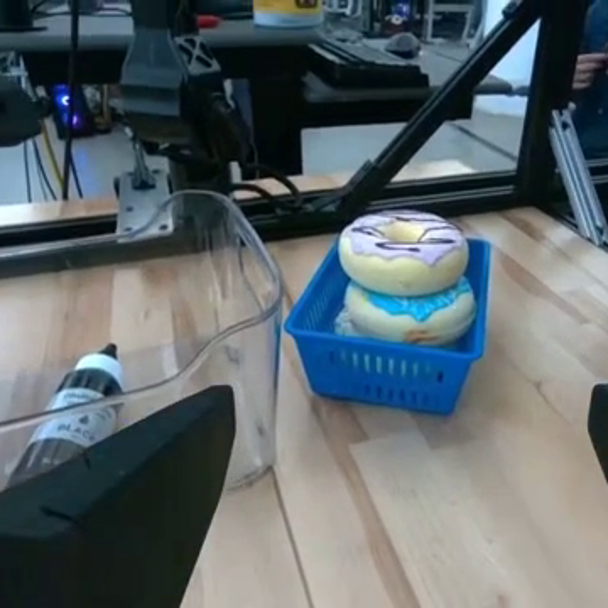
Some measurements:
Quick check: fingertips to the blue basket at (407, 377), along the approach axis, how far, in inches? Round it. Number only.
7
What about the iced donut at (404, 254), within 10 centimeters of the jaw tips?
No.
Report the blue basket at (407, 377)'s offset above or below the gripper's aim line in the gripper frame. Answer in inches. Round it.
4 down
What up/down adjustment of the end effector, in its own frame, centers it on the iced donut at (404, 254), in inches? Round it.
1 down
